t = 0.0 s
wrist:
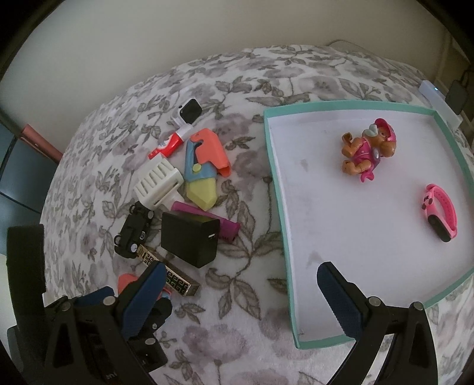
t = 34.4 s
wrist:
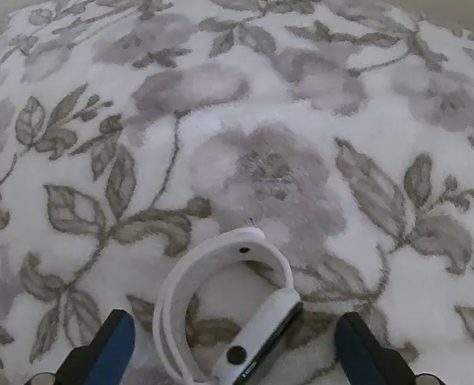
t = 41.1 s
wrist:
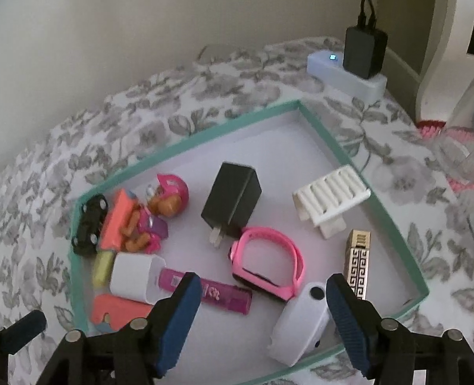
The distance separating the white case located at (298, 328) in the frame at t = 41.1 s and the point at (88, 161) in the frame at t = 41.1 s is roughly 37.3 centimeters.
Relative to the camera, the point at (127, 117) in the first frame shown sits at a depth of 34.1 centimeters.
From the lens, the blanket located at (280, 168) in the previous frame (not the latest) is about 15.3 centimeters away.
